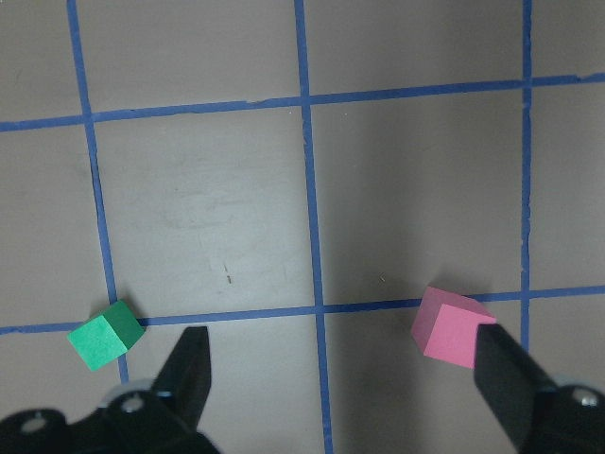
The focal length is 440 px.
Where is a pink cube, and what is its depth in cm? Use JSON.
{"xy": [453, 326], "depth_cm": 45.2}
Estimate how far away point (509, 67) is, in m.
0.470
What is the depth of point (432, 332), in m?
0.454
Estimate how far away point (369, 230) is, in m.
0.499
